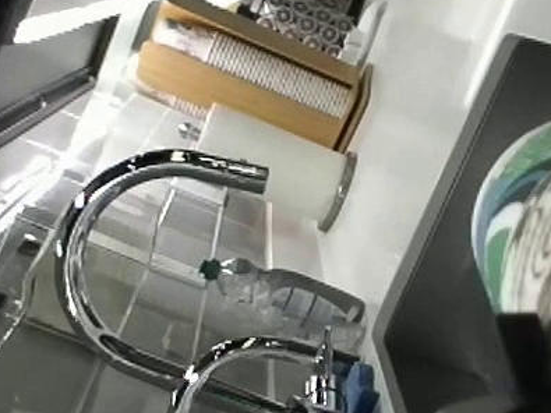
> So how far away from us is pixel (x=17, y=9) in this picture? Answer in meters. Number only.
1.625
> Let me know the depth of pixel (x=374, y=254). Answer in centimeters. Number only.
158.6
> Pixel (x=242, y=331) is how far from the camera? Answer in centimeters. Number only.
142.8
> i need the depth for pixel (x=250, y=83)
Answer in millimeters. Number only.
2203
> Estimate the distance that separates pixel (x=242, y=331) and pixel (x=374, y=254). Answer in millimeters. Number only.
274
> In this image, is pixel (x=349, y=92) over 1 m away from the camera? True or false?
True
